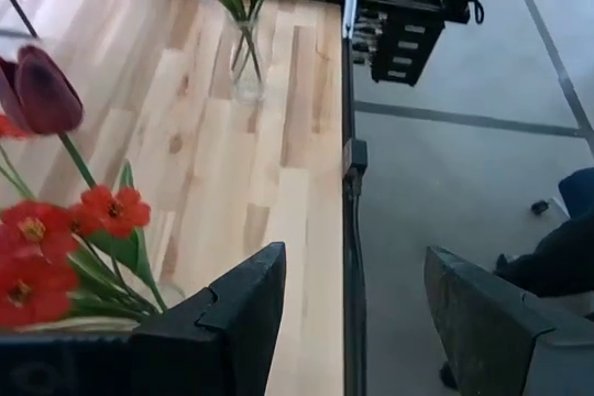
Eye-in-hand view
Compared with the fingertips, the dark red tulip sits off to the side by 16.3 centimetres to the left.
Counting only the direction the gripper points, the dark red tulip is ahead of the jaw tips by 9.6 centimetres.
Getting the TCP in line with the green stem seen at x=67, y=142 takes 17.1 centimetres to the left and 1.5 centimetres up.
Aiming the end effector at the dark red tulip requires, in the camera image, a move up.
